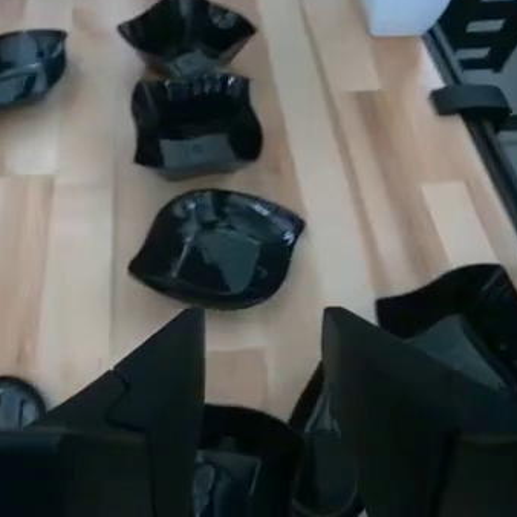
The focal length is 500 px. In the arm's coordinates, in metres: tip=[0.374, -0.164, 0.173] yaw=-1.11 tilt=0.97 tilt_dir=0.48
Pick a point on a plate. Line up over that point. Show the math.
Plate: pixel (234, 479)
Where the gripper would land: (254, 482)
Offset right in the picture ≈ -0.010 m
Offset up in the picture ≈ 0.002 m
Picture right, in the arm's axes = (cos(yaw), sin(yaw)) = (cos(-1.11), sin(-1.11)) = (0.445, -0.896)
Picture up, in the arm's axes = (-sin(yaw), cos(yaw)) = (0.896, 0.445)
Move = offset right × picture right + offset up × picture up = -0.010 × (0.445, -0.896) + 0.002 × (0.896, 0.445) = (-0.003, 0.010) m
Goal = tip + move = (0.374, -0.164) + (-0.003, 0.010) = (0.371, -0.154) m
Distance to move = √((-0.003)² + 0.010²) = 0.010 m
Lined up before the move (within 0.02 m)? 0.010 < 0.02, so yes
